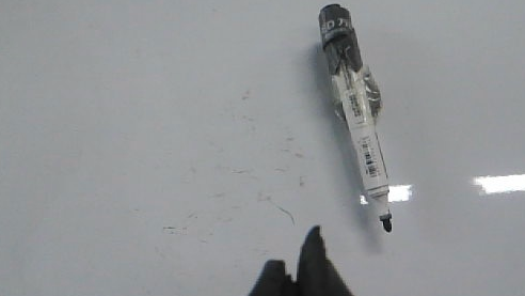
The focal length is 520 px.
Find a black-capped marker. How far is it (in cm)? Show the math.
Position in the image: (355, 117)
Edges: (333, 4), (390, 232)
Size in the image = sqrt((390 - 333)^2 + (232 - 4)^2) = 235 px
True size ≈ 13.9 cm
Distance from the camera = focal length * true size / size in the image = 520 * 13.9 / 235 = 30.8 cm
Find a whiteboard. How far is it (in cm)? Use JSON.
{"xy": [120, 73], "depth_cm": 35.1}
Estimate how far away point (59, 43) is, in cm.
35.8
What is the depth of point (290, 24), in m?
0.35
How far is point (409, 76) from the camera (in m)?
0.34
